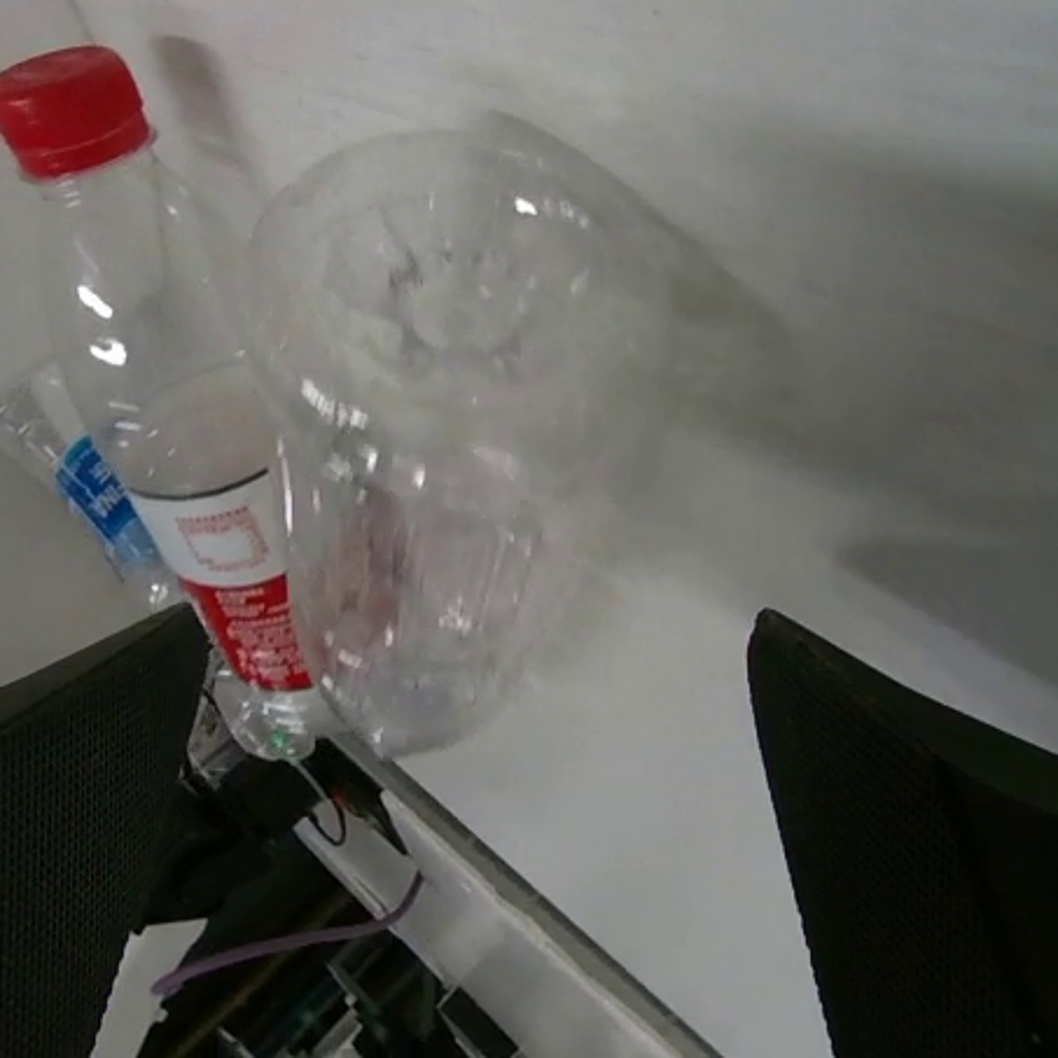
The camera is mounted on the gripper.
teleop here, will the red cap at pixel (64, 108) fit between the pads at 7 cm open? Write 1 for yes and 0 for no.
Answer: 1
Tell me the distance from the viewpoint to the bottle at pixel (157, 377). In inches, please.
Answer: about 9.4 in
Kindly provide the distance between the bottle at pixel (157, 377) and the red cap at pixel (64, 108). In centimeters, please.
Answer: about 6.7 cm
